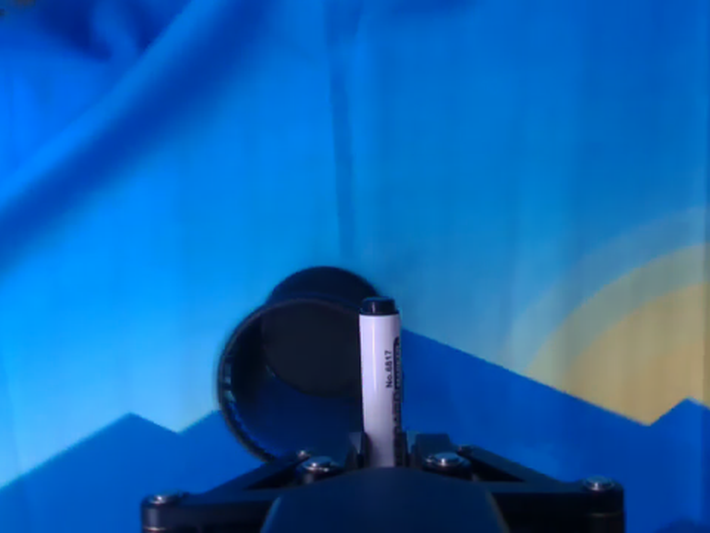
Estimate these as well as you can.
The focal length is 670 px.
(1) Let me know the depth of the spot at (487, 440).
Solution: Somewhere near 16.8 inches.
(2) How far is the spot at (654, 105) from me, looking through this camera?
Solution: It's 15.4 inches away.
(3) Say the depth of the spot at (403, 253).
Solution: 16.2 inches, roughly.
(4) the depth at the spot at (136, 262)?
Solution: 16.4 inches.
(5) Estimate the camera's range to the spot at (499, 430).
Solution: It's about 16.8 inches away.
